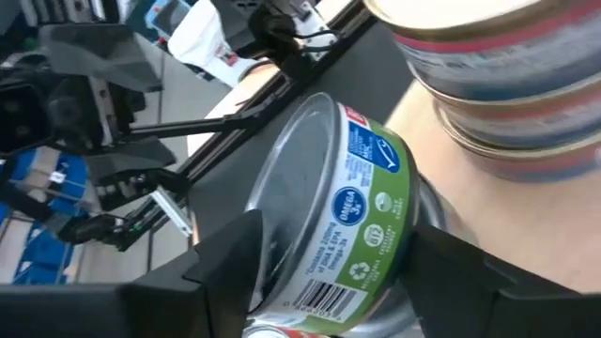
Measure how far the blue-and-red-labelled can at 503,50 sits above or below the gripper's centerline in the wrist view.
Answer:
2.3 inches up
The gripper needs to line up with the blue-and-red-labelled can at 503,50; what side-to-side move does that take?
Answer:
1.6 inches right
